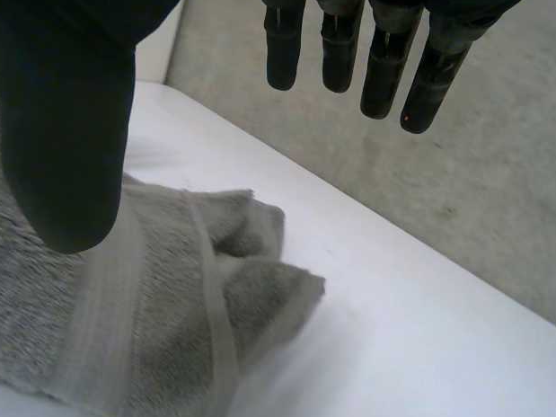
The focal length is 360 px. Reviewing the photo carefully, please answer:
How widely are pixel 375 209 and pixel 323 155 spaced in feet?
0.52

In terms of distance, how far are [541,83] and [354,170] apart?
331 mm

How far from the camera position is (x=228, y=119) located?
880mm

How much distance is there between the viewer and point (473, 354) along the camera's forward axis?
41.8 cm

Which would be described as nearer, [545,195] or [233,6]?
[545,195]

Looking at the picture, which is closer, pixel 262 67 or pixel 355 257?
pixel 355 257

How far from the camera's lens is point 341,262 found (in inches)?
19.60

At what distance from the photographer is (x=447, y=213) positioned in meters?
0.65

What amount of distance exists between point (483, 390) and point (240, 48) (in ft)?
2.58

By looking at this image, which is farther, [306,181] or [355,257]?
[306,181]

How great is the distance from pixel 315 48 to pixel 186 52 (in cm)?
37.8

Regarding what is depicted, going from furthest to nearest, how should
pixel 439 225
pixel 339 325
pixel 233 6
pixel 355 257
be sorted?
pixel 233 6 → pixel 439 225 → pixel 355 257 → pixel 339 325

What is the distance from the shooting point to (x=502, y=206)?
1.971 feet

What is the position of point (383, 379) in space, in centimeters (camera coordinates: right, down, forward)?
(9.9, 16.0, 33.3)

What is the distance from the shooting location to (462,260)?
2.132 ft

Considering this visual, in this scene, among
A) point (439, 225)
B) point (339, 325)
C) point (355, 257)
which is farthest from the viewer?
point (439, 225)

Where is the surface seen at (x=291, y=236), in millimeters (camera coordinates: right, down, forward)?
(19, 40, 507)

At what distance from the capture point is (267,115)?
81.9 centimetres

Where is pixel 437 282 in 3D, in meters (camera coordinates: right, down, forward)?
(0.251, 0.116, 0.560)

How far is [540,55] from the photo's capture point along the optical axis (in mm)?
538

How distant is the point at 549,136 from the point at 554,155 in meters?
0.03

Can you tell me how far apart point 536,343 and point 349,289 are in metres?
0.29

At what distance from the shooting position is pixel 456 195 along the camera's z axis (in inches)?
25.05
